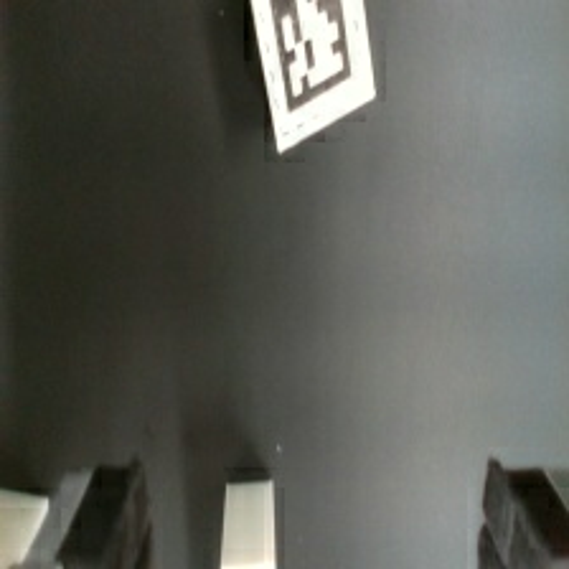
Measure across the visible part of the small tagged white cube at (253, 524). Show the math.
Actual size: about 2.0 cm
Edges: (224, 524), (273, 524)
Apparent size = 273 - 224 = 49 px
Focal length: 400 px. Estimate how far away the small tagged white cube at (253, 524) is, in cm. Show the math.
Distance from the camera = focal length * actual size / apparent size = 400 * 2.0 / 49 = 16.3 cm
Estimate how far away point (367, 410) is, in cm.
17.7
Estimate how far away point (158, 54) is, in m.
0.143
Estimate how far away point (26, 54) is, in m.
0.140
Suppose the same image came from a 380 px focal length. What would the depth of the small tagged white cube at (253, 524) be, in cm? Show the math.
Distance from the camera = focal length * actual size / apparent size = 380 * 2.0 / 49 = 15.5 cm
